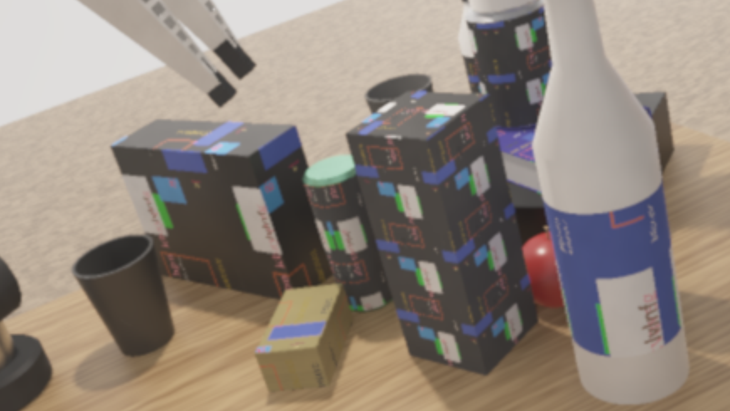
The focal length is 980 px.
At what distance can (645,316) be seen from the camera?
636 millimetres

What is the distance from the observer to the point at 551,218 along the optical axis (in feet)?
2.084

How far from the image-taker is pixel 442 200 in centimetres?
67.3

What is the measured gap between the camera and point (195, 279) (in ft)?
3.280

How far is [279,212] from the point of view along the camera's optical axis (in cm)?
87.8

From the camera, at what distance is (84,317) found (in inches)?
39.32

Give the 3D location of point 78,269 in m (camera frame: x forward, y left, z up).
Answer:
(0.888, 0.261, -0.058)

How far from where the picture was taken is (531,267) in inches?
30.33

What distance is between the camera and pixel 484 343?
2.390ft

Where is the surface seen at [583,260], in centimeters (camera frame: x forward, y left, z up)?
(62.7, -14.0, -3.6)
